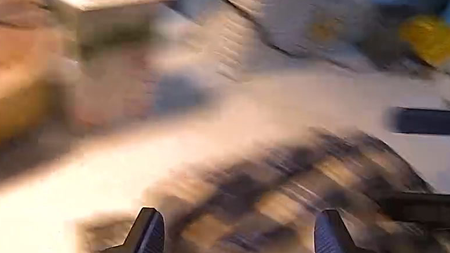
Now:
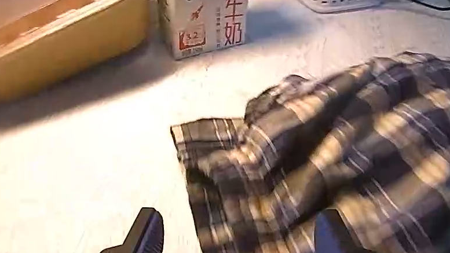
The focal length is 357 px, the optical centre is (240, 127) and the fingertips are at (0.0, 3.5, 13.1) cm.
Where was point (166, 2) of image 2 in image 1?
[70, 80]
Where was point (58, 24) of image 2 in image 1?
out of view
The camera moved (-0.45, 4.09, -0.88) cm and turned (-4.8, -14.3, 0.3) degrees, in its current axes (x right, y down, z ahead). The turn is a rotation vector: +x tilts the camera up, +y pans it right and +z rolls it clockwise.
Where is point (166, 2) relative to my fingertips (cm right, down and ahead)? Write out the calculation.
Match in image 1: (70, 80)
Lens distortion: too large to triangulate
Depth ≈ 25.7 cm
Right of the camera ≈ -5.6 cm
Down from the camera ≈ -9.6 cm
Offset = (right, down, depth) - fingertips = (-5.6, -9.6, 25.7) - (0.0, 3.5, 13.1) = (-5.6, -13.1, 12.6) cm
Would closing now pinch that exact spot? no
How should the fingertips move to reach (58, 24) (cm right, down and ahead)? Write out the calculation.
Match in image 1: out of view, so can't triangulate
Depth ≈ 20.9 cm
Right of the camera ≈ -12.2 cm
Down from the camera ≈ -6.9 cm
Offset = (right, down, depth) - fingertips = (-12.2, -6.9, 20.9) - (0.0, 3.5, 13.1) = (-12.2, -10.4, 7.8) cm
Would closing now pinch that exact spot? no
